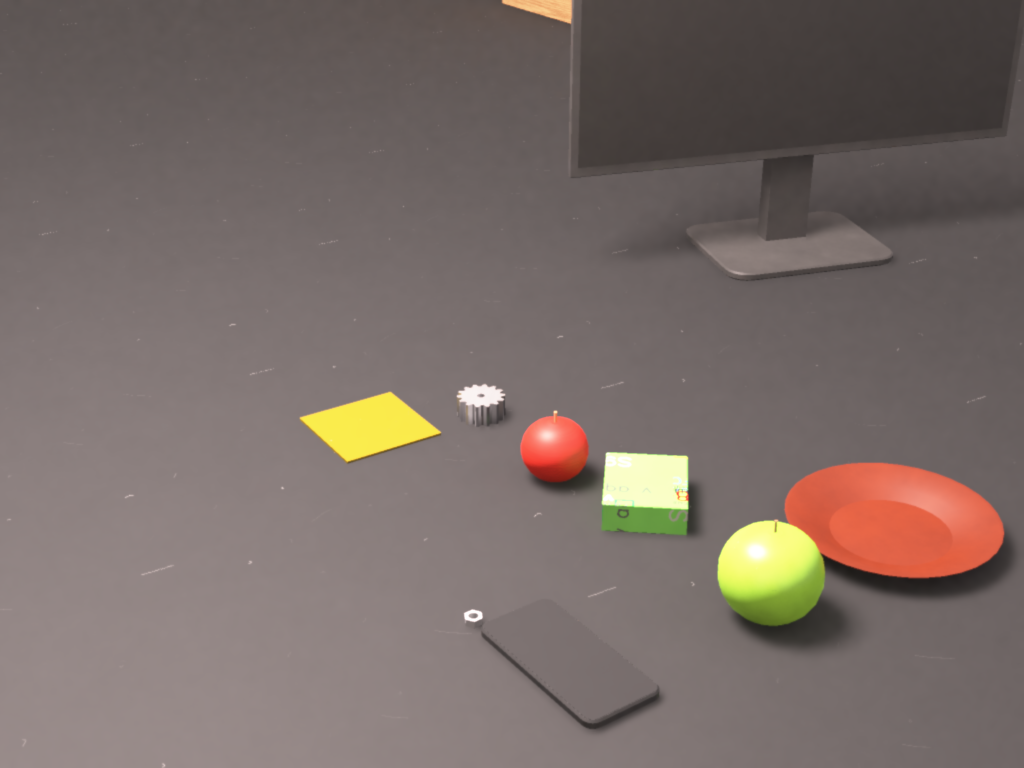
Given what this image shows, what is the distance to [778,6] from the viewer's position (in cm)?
168.6

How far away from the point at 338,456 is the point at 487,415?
15.1cm

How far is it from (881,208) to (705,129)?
0.361m

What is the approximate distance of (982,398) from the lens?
1.479m

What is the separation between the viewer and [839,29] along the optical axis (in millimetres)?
1721

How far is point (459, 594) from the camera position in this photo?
1.178 m

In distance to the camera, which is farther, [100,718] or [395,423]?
[395,423]

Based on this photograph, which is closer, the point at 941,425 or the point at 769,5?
the point at 941,425

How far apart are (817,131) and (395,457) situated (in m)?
0.725

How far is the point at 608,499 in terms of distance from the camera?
1.255 meters

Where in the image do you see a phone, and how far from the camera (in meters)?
(570, 663), 1.087 meters

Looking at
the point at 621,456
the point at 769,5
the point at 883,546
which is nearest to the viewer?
the point at 883,546

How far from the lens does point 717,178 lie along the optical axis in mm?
2072

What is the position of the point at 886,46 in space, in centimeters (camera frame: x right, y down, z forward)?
(44.5, -40.1, 174.8)

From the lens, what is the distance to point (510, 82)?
2.510 m

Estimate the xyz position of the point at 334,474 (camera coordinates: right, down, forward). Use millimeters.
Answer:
(-162, 83, 1345)

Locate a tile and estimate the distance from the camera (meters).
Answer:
(369, 427), 1.419 meters

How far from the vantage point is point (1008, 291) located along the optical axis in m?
1.719

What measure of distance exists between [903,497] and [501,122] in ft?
3.890
